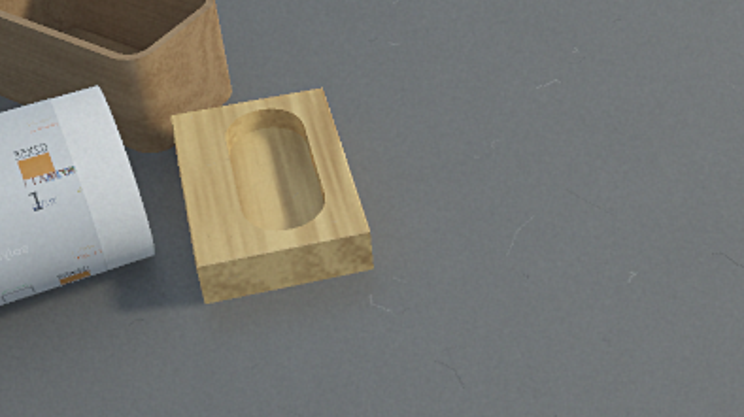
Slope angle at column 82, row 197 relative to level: 59°
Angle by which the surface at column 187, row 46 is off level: 90°
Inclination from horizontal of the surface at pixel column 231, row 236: 0°
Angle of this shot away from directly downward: 48°
